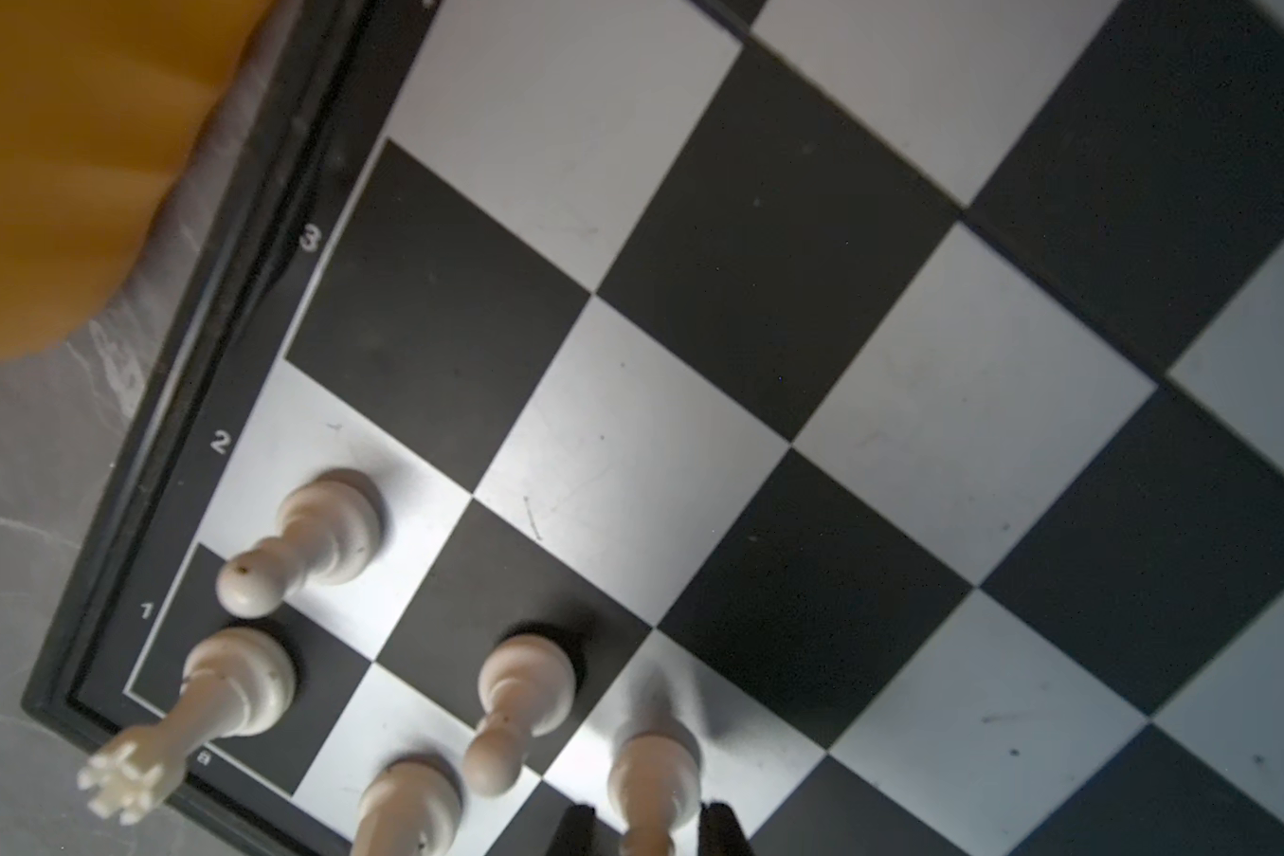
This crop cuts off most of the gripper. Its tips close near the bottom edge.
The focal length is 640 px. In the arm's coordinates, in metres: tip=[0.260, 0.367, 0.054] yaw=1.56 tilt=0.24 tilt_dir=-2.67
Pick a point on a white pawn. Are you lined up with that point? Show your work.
White pawn: pixel (653, 777)
Going straight down, the gripper lands at: (638, 838)
Offset right in the image ~ 0.002 m
Offset up in the image ~ 0.003 m
Image right, in the arm's axes = (cos(yaw), sin(yaw)) = (cos(1.56), sin(1.56)) = (0.011, 1.000)
Image up, in the arm's axes = (-sin(yaw), cos(yaw)) = (-1.000, 0.011)
Move = offset right * image right + offset up * image up = 0.002 * (0.011, 1.000) + 0.003 * (-1.000, 0.011) = (-0.003, 0.002) m
Target = tip + move = (0.260, 0.367) + (-0.003, 0.002) = (0.257, 0.369) m
Distance to move = sqrt((-0.003)**2 + 0.002**2) = 0.004 m
Lined up (within 0.02 m)? 0.004 < 0.02, so yes
